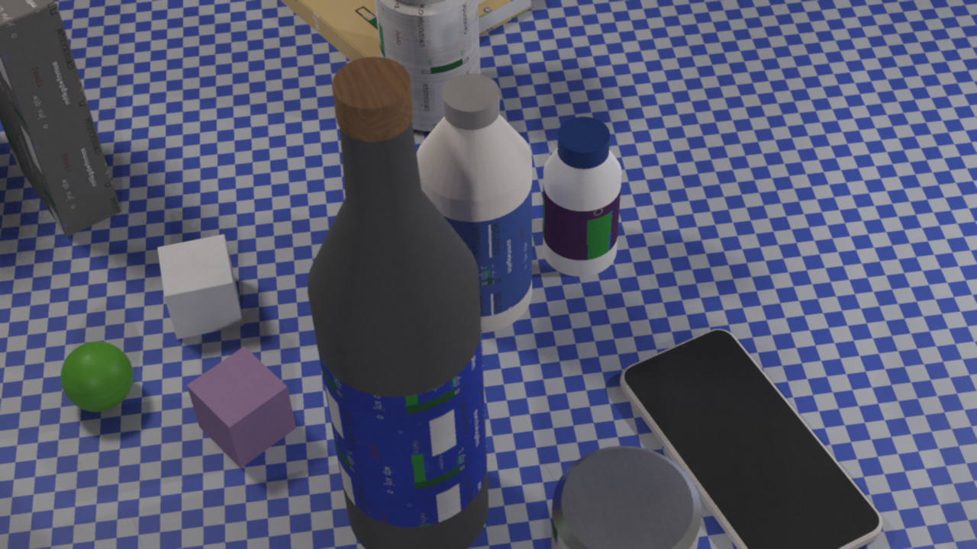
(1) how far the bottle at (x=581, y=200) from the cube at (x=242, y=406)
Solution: approx. 225 mm
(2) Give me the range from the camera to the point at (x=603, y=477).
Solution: approx. 642 mm
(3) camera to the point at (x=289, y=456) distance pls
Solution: approx. 800 mm
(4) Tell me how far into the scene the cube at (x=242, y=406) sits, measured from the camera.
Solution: approx. 775 mm
